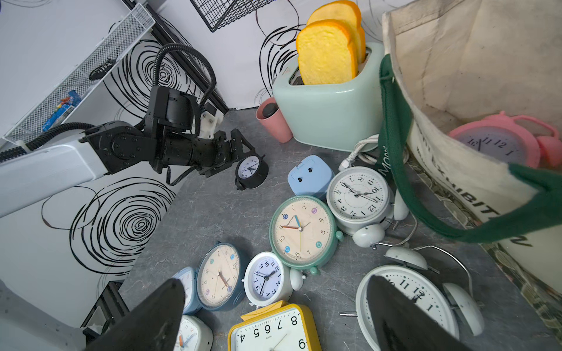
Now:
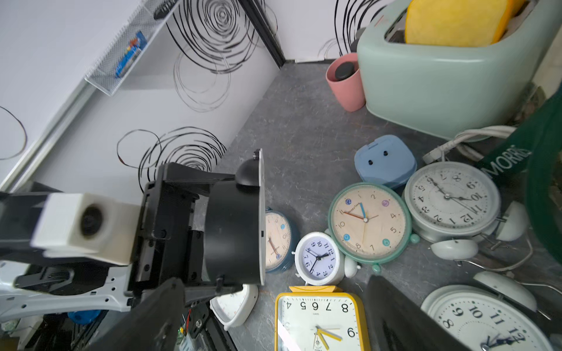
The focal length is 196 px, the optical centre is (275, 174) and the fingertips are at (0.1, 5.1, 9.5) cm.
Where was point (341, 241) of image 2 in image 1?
[283, 254]
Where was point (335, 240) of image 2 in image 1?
[278, 255]
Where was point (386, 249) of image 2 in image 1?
[319, 250]
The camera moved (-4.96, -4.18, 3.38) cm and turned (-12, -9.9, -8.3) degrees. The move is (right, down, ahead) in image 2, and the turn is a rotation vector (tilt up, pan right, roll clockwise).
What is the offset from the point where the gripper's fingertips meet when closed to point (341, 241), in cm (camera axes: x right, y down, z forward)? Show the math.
Match in image 1: (283, 254)
Lens distortion: small
Corrected for the turn = (283, 254) rotated by (12, 9.9, 8.3) degrees = (308, 213)
Parallax in x = 308 - 341 = -33 px
Pixels from centre = 308 - 275 = 33 px
Depth = (focal length * move right - pixels from centre * move ahead) / parallax = (196 * (-4.96) - 33 * 3.38) / (-33) = (-972.16 - 111.54) / (-33) = -1083.7 / (-33) = 32.8 cm
Right of the camera: about 11.0 cm
Down from the camera: about 10.4 cm
From the fingertips = (right, down, depth) - fingertips = (11.0, 10.4, 32.8) - (0.1, 5.1, 9.5) = (10.9, 5.3, 23.3) cm
Is that point where the fingertips would close? no
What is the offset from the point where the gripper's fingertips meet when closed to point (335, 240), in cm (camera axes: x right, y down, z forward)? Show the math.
Match in image 1: (278, 255)
Lens distortion: small
Corrected for the turn = (278, 255) rotated by (12, 9.9, 8.3) degrees = (303, 213)
Parallax in x = 303 - 335 = -32 px
Pixels from centre = 303 - 275 = 28 px
Depth = (focal length * move right - pixels from centre * move ahead) / parallax = (196 * (-4.96) - 28 * 3.38) / (-32) = (-972.16 - 94.64) / (-32) = -1066.8 / (-32) = 33.3 cm
Right of the camera: about 10.3 cm
Down from the camera: about 10.5 cm
From the fingertips = (right, down, depth) - fingertips = (10.3, 10.5, 33.3) - (0.1, 5.1, 9.5) = (10.2, 5.4, 23.8) cm
Is that point where the fingertips would close? no
